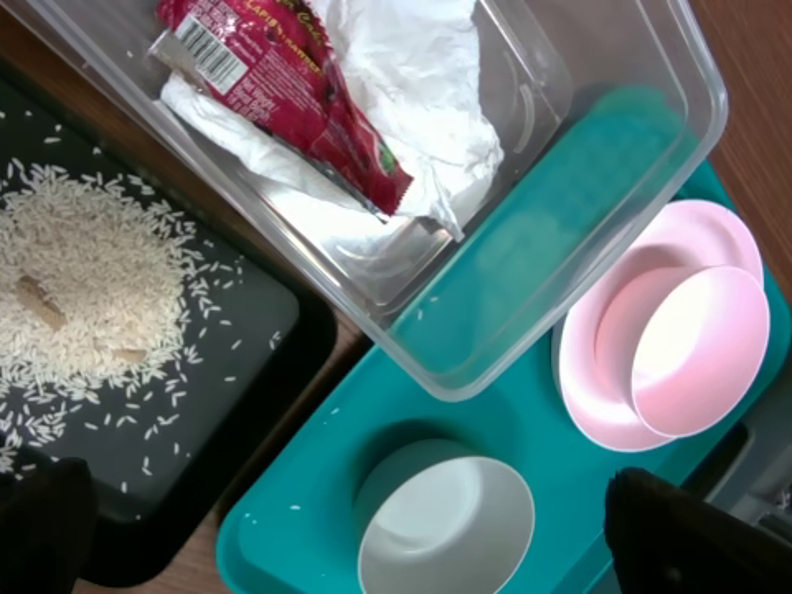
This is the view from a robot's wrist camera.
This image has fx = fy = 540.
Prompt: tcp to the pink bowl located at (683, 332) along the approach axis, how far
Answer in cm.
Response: ~27.3 centimetres

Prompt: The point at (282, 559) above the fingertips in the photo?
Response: no

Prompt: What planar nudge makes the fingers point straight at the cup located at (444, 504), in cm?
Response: right 6.4 centimetres / down 22.0 centimetres

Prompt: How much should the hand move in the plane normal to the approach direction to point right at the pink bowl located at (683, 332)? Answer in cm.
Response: right 24.5 centimetres / down 12.3 centimetres

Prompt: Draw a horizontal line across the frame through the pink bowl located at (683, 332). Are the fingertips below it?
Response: yes

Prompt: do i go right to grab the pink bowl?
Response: yes

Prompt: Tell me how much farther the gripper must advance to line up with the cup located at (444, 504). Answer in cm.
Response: ~20.2 centimetres

